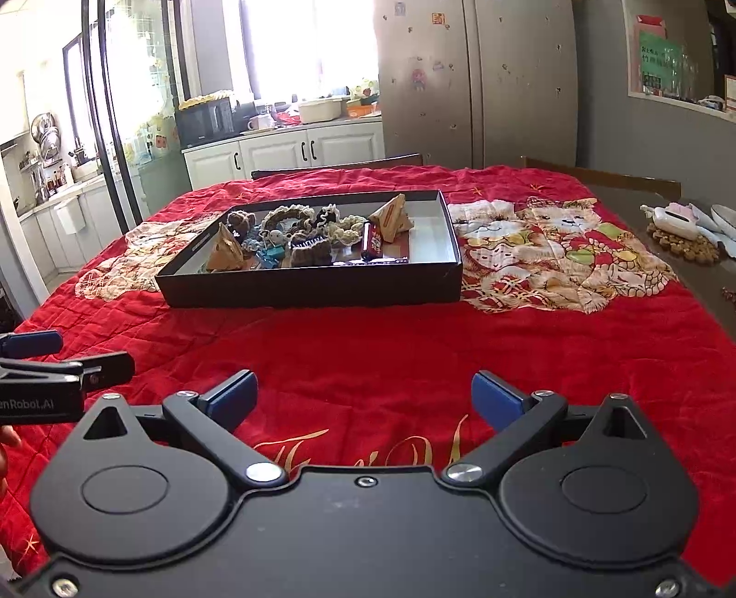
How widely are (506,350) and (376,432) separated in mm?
120

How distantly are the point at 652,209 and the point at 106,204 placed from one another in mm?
2985

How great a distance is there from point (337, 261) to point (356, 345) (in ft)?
0.447

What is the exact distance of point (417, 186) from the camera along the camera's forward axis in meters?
0.605

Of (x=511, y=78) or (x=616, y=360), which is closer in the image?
(x=616, y=360)

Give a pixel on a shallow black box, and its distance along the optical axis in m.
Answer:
(313, 287), 0.307 m

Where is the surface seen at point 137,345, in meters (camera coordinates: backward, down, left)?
(-0.294, 0.058, 0.236)

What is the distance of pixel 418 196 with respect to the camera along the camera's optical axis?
0.467 meters

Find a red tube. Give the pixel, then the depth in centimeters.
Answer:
(372, 238), 38.2 centimeters

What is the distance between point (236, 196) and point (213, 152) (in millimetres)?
1581

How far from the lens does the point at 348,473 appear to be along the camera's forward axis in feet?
0.187

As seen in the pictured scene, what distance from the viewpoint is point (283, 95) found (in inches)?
81.08

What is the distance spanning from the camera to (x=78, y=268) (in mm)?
2472

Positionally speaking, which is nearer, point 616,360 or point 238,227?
point 616,360

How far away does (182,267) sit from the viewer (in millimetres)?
381

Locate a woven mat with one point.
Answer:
[681, 242]

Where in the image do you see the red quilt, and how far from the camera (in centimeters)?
[369, 341], 27.4 centimeters

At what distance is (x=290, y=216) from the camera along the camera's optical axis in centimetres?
44.5

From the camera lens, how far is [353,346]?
0.886 ft

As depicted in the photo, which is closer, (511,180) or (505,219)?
(505,219)

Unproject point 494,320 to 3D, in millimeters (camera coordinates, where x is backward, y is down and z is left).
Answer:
(-275, 26, -109)
